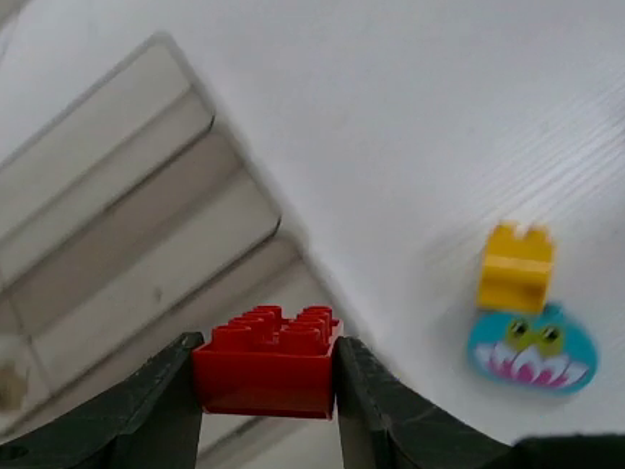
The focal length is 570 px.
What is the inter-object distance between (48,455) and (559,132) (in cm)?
33.9

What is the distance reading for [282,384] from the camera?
12.7 centimetres

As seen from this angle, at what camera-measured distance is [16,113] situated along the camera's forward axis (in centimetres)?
46.2

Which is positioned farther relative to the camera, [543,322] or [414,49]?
[414,49]

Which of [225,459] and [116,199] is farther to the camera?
[116,199]

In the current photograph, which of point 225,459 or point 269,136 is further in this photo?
point 269,136

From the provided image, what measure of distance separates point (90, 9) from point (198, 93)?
0.132 meters

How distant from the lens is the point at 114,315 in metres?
0.397

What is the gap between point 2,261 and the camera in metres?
0.435

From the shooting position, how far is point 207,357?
127 mm

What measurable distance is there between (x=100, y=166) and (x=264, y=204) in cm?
13.9

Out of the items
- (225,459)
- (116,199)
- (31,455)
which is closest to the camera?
(31,455)

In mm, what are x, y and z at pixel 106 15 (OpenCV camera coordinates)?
(-164, -174, 456)

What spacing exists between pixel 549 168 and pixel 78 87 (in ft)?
1.150

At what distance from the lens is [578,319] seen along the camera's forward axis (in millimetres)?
317

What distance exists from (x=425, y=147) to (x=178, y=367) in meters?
0.280

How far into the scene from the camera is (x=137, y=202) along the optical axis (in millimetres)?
412

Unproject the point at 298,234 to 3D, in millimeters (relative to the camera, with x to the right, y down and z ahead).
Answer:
(-10, 0, 373)

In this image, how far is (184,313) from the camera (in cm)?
38.2

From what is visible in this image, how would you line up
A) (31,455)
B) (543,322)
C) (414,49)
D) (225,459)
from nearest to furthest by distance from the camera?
(31,455)
(543,322)
(225,459)
(414,49)

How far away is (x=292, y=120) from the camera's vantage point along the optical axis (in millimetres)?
392

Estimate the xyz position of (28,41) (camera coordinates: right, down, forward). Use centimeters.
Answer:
(-23.8, -16.1, 47.4)

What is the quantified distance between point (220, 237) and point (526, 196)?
197 millimetres
